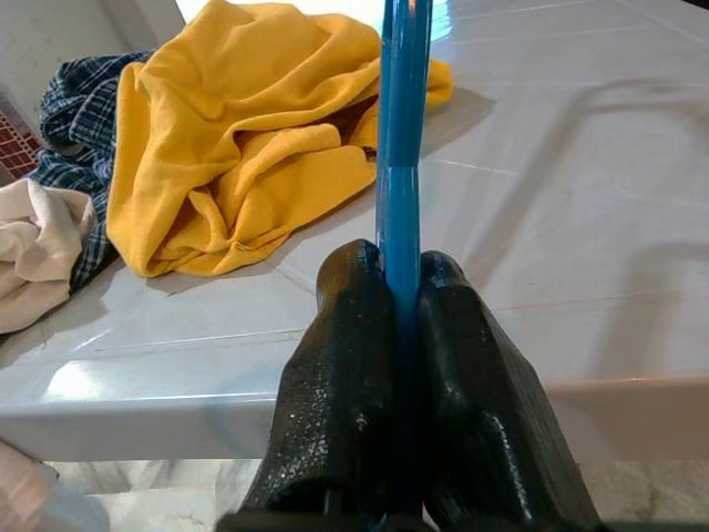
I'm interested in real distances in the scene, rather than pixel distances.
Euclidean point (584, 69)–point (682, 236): 20.6 cm
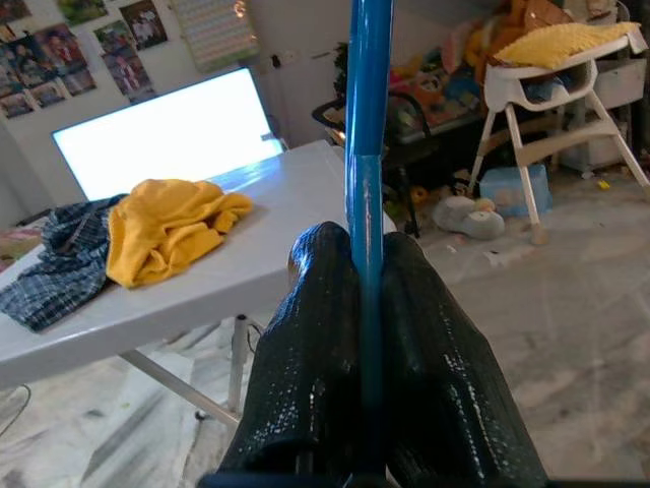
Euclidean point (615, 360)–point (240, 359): 100.9 cm
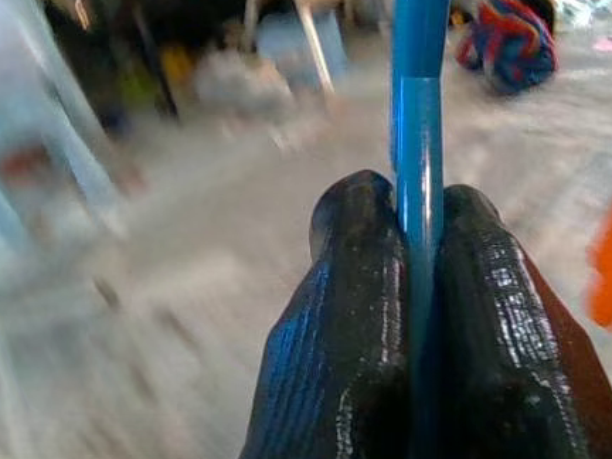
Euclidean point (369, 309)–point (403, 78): 4.3 cm
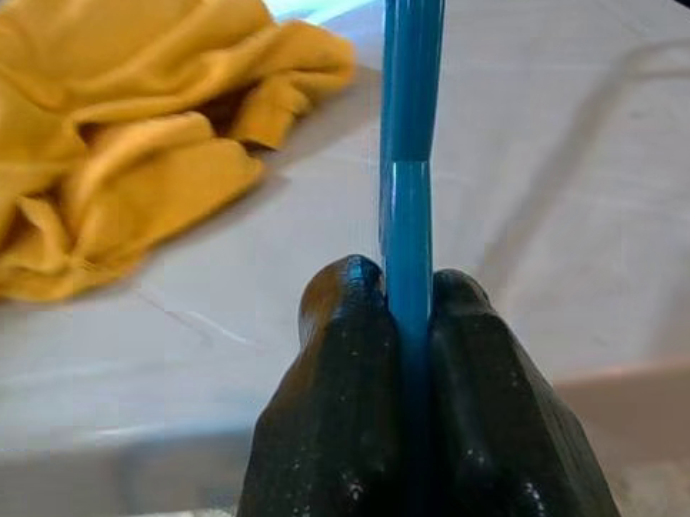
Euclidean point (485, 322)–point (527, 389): 1.3 cm
